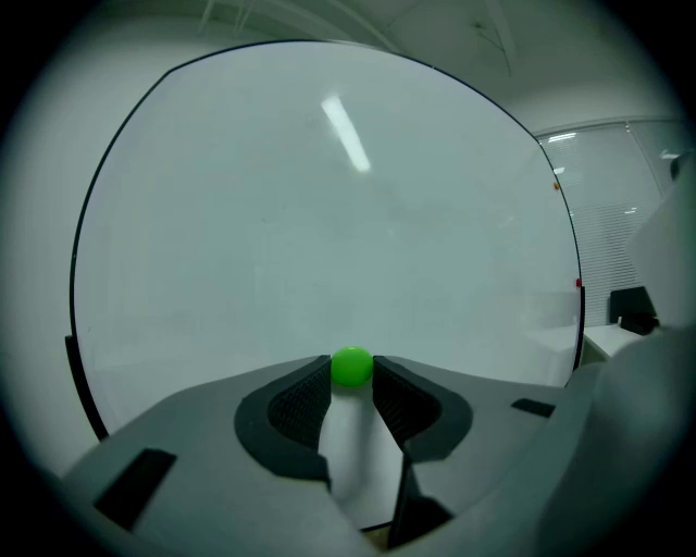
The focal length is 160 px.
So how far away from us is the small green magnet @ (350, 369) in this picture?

9.9 cm

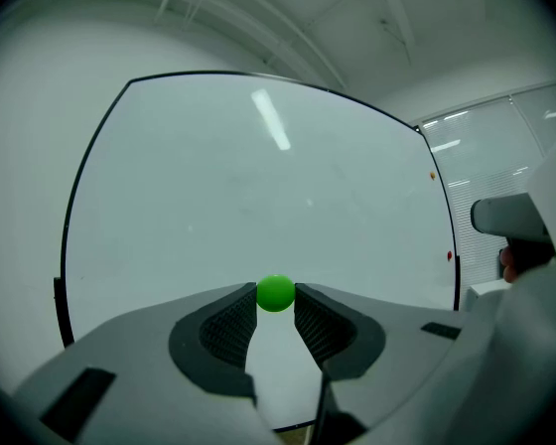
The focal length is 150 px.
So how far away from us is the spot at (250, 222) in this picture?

23.9 cm

